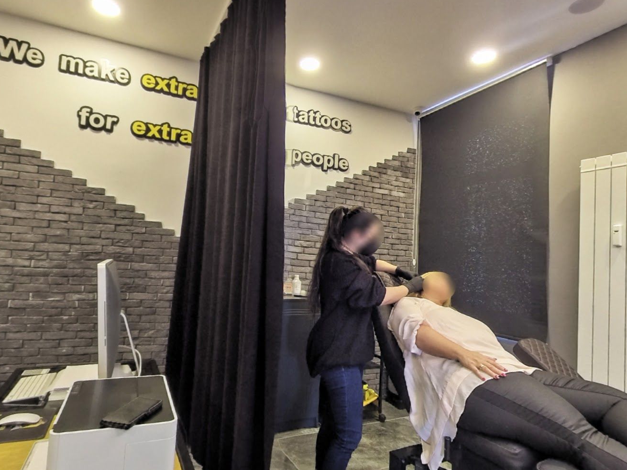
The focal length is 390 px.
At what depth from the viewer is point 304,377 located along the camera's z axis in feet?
10.5

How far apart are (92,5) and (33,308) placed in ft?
7.26

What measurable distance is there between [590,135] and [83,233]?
3911 mm

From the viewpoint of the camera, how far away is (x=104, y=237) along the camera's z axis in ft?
9.79

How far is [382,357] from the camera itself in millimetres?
2125

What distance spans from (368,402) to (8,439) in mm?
2902

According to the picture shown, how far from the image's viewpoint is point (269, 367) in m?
1.47

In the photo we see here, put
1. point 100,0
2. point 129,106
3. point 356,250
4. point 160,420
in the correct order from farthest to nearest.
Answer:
point 129,106
point 100,0
point 356,250
point 160,420

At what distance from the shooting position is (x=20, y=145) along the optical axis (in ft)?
9.08

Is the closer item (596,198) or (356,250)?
(356,250)

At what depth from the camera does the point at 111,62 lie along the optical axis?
3.08 metres

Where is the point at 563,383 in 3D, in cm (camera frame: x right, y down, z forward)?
(113, 68, 183)

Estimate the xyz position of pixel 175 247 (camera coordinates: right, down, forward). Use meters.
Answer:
(-1.18, 0.11, 3.24)

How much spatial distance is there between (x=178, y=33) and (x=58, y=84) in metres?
1.01

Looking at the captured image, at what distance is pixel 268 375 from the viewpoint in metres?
1.46

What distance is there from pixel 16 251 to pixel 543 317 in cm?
406

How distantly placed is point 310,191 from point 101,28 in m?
2.22

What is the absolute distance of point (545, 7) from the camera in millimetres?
2656

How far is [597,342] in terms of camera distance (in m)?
2.67

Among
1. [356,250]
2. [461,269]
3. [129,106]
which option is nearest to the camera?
[356,250]

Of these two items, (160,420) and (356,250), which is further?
(356,250)

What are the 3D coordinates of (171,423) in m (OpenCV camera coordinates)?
(-0.38, 0.50, 1.00)

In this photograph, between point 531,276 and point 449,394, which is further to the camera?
point 531,276
